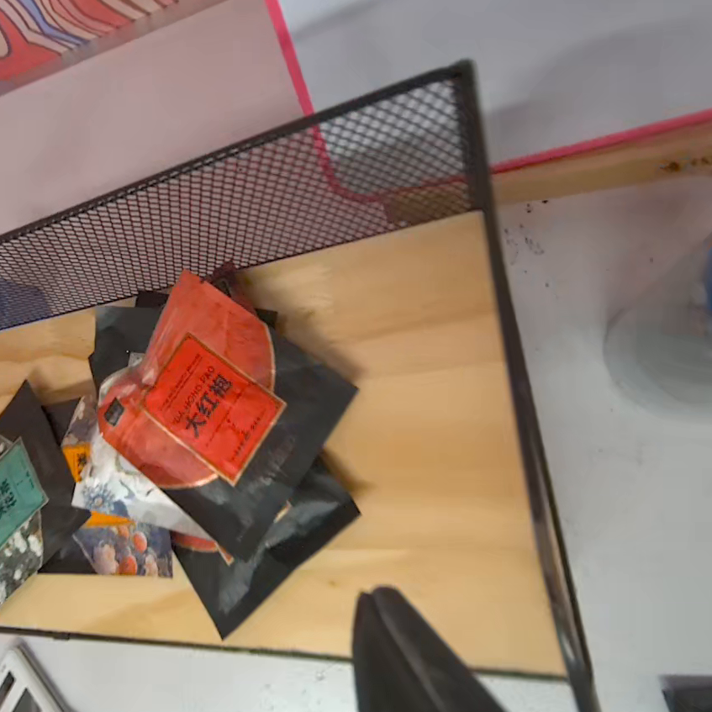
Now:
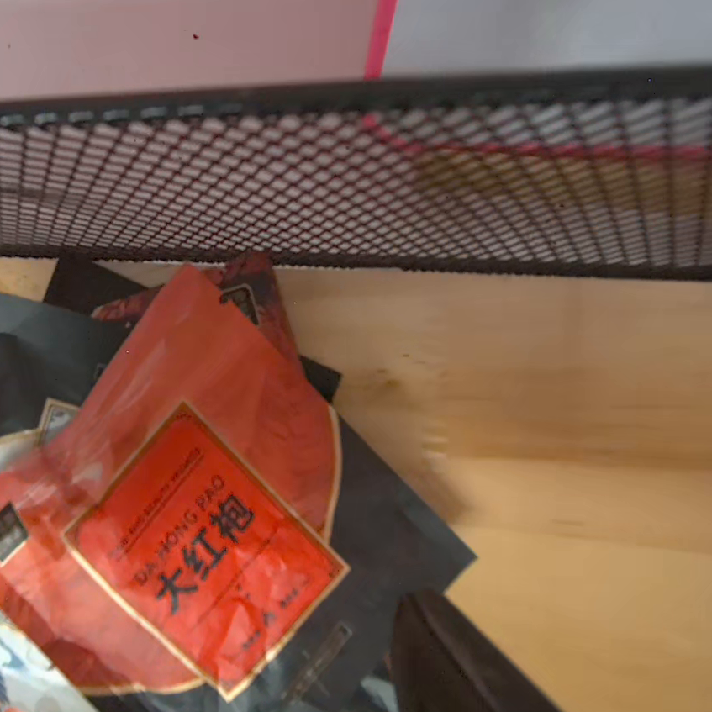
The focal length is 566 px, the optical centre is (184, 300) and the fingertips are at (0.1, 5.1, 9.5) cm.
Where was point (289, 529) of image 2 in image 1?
[251, 388]
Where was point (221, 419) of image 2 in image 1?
[208, 337]
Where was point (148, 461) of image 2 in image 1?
[174, 362]
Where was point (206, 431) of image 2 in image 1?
[201, 344]
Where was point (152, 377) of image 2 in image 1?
[172, 324]
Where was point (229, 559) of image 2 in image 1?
[220, 406]
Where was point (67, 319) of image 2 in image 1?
[137, 312]
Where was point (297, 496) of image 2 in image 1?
[253, 370]
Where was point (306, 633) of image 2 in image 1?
[269, 441]
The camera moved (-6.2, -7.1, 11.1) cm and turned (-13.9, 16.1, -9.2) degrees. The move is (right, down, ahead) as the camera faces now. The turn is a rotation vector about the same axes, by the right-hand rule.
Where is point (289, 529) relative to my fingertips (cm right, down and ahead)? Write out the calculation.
Match in image 1: (251, 388)
Lens distortion: small
Without the rotation = (251, 388) rotated by (13.9, -16.1, 9.2) degrees = (87, 246)
Shift in y = 246 - 529 = -283 px
Pixels from centre = 246 - 300 = -54 px
Depth = (focal length * move down - pixels from centre * move ahead) / shift = (566 * (-7.1) - (-54) * 11.1) / (-283) = (-4018.6 - (-599.4)) / (-283) = -3419.2 / (-283) = 12.1 cm
Right of the camera ~ 2.2 cm
Down from the camera ~ 4.6 cm
Offset = (right, down, depth) - fingertips = (2.2, 4.6, 12.1) - (0.1, 5.1, 9.5) = (2.1, -0.5, 2.6) cm
Between the fingers? no
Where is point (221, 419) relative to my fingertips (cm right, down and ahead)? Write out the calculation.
Match in image 1: (208, 337)
Lens distortion: small
Without the rotation = (208, 337) rotated by (13.9, -16.1, 9.2) degrees = (50, 188)
Shift in y = 188 - 419 = -231 px
Pixels from centre = 188 - 300 = -112 px
Depth = (focal length * move down - pixels from centre * move ahead) / shift = (566 * (-7.1) - (-112) * 11.1) / (-231) = (-4018.6 - (-1243.2)) / (-231) = -2775.4 / (-231) = 12.0 cm
Right of the camera ~ 0.8 cm
Down from the camera ~ 2.3 cm
Offset = (right, down, depth) - fingertips = (0.8, 2.3, 12.0) - (0.1, 5.1, 9.5) = (0.7, -2.8, 2.5) cm
Between the fingers? no
